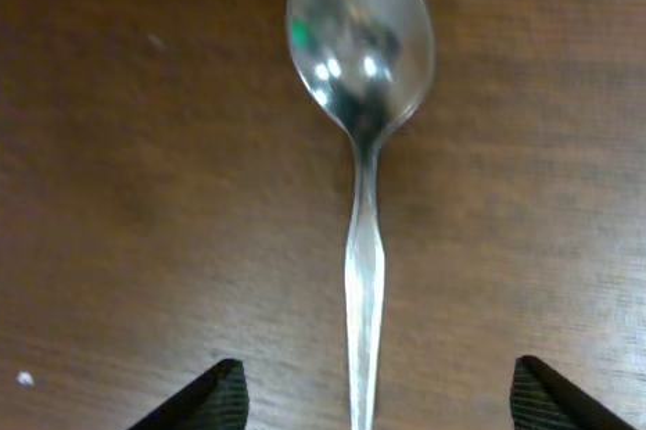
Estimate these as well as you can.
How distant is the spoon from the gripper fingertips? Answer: The gap is 73 mm.
